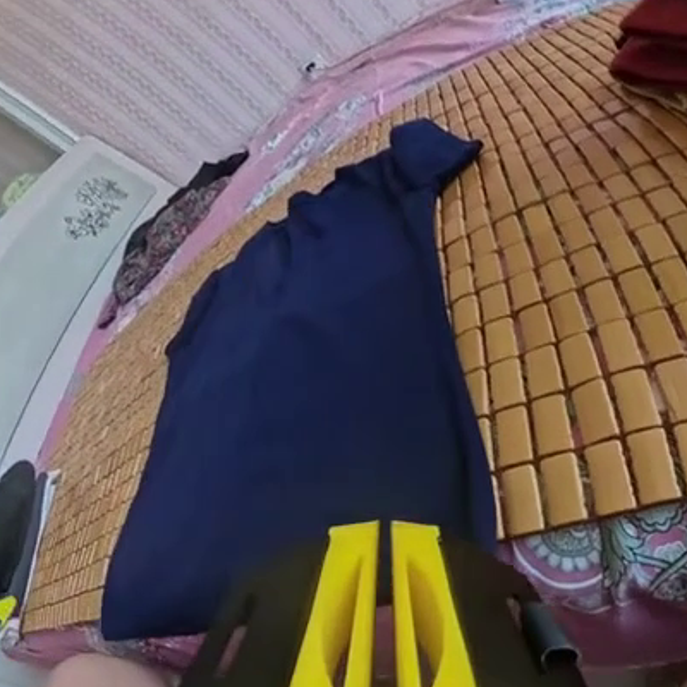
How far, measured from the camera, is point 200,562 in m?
0.394

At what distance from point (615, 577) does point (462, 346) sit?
18.9 cm

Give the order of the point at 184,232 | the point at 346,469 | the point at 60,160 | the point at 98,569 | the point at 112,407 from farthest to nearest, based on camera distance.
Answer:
the point at 60,160, the point at 184,232, the point at 112,407, the point at 98,569, the point at 346,469

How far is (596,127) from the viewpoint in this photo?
0.432 m

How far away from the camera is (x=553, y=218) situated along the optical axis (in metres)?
0.374

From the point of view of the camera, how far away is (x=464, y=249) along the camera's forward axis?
0.418m

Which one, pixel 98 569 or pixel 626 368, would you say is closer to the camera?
pixel 626 368

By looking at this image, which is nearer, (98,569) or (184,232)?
(98,569)

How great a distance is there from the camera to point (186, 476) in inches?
19.78

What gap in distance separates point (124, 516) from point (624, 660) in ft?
1.944

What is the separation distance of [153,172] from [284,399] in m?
2.144

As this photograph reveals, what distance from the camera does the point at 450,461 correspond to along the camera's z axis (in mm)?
279

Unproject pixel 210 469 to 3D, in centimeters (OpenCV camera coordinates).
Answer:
(-13.8, 12.2, 47.5)

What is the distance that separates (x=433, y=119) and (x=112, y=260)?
150.0 centimetres

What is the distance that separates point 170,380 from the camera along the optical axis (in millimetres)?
703

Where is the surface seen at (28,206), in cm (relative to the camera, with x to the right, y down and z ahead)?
(-117.6, -61.2, 168.6)

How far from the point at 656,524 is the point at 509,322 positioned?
0.558 feet

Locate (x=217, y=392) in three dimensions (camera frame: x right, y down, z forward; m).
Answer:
(-0.150, 0.053, 0.570)

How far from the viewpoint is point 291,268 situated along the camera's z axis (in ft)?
2.143

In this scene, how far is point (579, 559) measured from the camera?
0.216 metres

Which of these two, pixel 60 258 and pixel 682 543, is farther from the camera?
pixel 60 258

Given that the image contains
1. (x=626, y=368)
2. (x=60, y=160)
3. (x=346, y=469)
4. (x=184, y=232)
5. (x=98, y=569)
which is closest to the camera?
(x=626, y=368)

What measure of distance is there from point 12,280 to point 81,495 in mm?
1103
